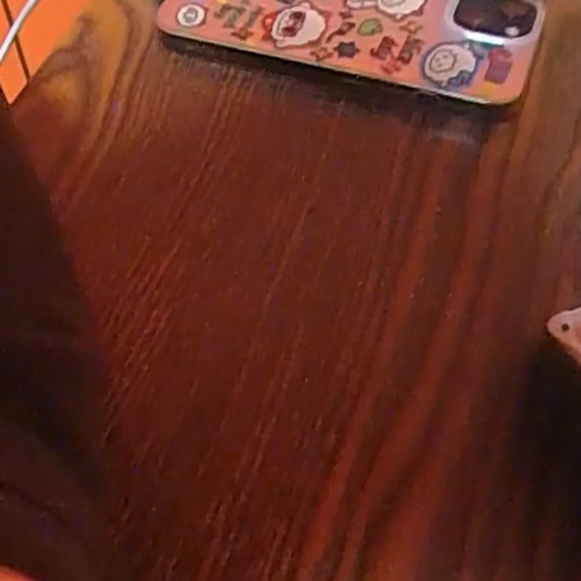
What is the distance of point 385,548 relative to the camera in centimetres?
18.7

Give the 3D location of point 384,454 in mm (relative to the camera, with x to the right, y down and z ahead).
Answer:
(25, 43, 201)

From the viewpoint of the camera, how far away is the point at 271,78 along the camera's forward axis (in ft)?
0.92

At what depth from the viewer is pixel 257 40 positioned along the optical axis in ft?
0.92

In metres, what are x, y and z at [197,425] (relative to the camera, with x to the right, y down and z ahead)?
(-0.025, 0.036, 0.206)

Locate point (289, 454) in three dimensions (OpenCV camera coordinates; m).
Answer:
(0.000, 0.042, 0.198)

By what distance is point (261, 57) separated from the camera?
0.921ft

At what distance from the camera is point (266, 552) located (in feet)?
0.61

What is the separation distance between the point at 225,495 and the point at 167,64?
168 millimetres

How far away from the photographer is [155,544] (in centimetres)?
18.5

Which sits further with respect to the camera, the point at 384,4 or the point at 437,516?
the point at 384,4

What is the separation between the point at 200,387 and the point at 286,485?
38mm

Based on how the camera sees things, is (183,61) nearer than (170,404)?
No

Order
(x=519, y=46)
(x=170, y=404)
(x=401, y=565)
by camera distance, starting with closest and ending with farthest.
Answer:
(x=401, y=565)
(x=170, y=404)
(x=519, y=46)

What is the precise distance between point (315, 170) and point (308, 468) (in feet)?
0.34

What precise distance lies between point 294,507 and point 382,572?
0.084 feet

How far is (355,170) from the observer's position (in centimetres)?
25.6

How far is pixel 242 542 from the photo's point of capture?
0.608ft

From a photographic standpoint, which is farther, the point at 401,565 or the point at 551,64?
the point at 551,64

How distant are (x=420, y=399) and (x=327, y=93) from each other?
121 millimetres

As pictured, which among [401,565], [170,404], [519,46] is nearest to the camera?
[401,565]

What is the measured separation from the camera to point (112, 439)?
204 mm

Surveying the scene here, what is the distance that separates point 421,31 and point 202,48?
82 millimetres
